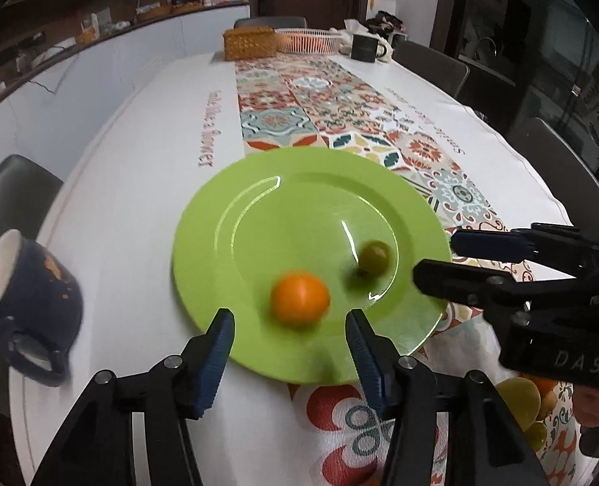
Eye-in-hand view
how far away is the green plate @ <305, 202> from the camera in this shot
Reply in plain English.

22.1 cm.

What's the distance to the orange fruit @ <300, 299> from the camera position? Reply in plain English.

It's about 14.0 cm away.

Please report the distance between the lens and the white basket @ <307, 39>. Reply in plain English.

I'd say 61.0 cm.

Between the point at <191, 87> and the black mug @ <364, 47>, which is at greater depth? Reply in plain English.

The black mug @ <364, 47>.

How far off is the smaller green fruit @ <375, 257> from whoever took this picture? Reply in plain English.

It's roughly 16.8 cm from the lens.

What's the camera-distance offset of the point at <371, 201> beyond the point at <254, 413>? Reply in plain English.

About 9.7 cm further away.

